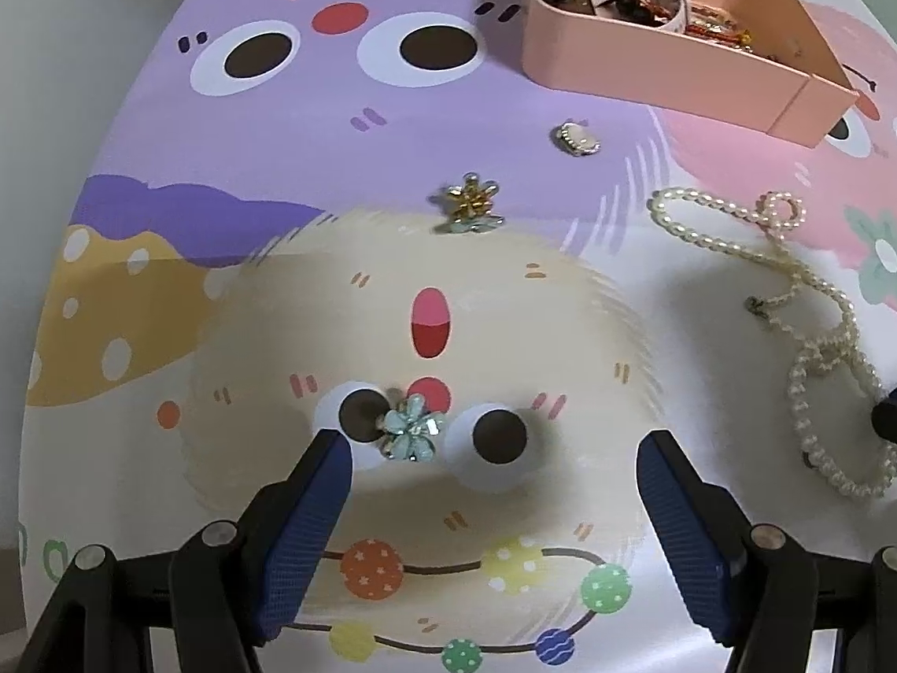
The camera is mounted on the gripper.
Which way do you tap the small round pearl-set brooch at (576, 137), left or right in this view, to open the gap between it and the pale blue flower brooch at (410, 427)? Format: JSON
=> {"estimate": "right"}
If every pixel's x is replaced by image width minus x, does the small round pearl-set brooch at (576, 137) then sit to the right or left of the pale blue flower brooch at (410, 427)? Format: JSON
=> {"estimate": "left"}
